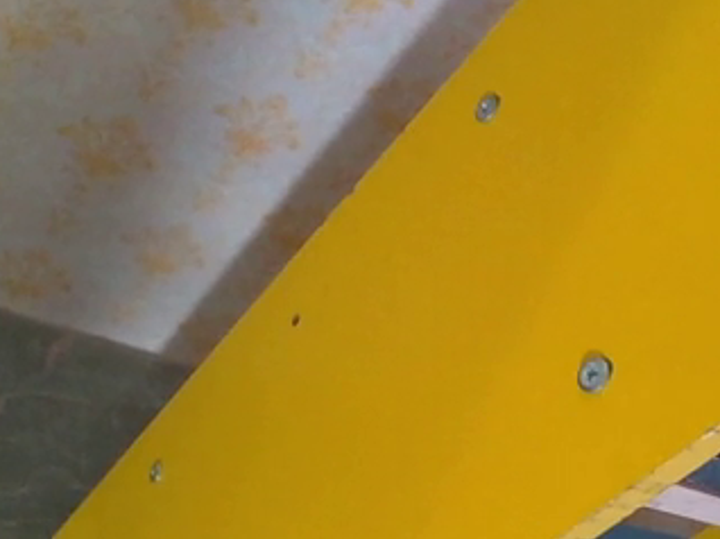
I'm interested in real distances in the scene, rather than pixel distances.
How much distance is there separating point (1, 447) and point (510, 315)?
422mm

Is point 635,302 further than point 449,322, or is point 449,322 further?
point 449,322

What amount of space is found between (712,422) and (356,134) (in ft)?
1.41

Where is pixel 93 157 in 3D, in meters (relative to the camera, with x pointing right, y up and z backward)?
(-0.164, 0.069, -0.595)

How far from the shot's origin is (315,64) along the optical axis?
56.9 centimetres

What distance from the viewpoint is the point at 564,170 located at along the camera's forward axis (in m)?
0.29

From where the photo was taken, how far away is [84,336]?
696mm

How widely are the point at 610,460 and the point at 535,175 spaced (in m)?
0.11

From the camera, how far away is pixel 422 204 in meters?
0.35

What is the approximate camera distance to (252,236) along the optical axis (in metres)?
0.66

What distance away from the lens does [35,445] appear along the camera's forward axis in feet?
1.99

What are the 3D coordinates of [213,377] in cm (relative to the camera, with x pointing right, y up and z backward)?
(-7.1, -5.4, -45.5)

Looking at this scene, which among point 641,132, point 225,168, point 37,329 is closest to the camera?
point 641,132

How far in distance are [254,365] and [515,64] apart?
185 mm

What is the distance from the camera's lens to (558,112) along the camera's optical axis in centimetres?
30.3

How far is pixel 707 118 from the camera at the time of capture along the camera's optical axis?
24.7 cm

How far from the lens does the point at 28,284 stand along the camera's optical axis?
25.98 inches

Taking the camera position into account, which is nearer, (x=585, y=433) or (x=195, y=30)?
(x=585, y=433)

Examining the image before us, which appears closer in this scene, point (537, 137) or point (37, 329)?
point (537, 137)

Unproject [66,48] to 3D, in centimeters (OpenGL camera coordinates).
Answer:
(-16.2, 12.3, -54.1)

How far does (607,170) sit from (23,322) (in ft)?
1.68

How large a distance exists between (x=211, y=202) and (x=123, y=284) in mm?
98

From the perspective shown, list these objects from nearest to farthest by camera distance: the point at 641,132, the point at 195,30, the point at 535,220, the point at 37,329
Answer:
1. the point at 641,132
2. the point at 535,220
3. the point at 195,30
4. the point at 37,329
